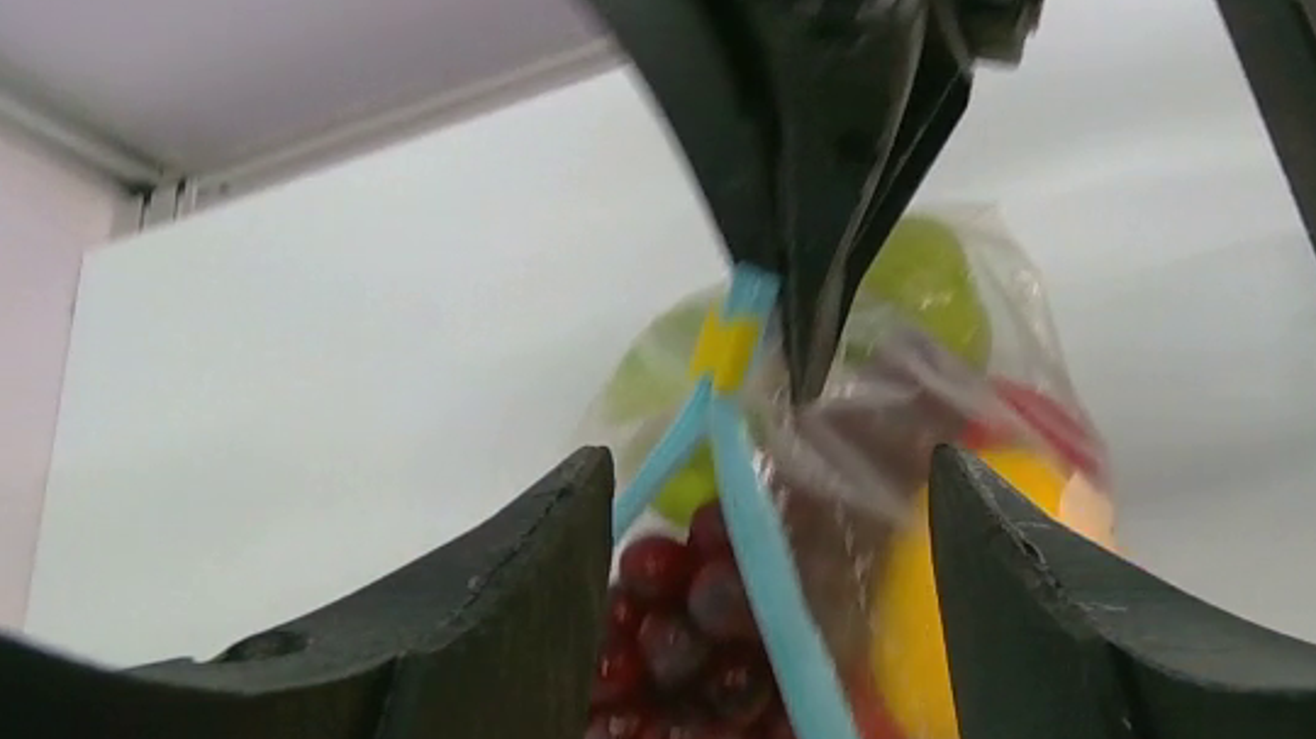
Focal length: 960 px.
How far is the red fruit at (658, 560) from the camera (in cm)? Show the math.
True size ≈ 2.0 cm
Edges: (641, 602), (669, 537)
Apparent size = √((669 − 641)² + (602 − 537)²) = 71 px
Depth = focal length × true size ÷ apparent size = 960 × 2.0 ÷ 71 = 27.0 cm
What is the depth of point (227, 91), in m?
0.621
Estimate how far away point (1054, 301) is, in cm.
42.0
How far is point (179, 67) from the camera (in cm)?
59.8
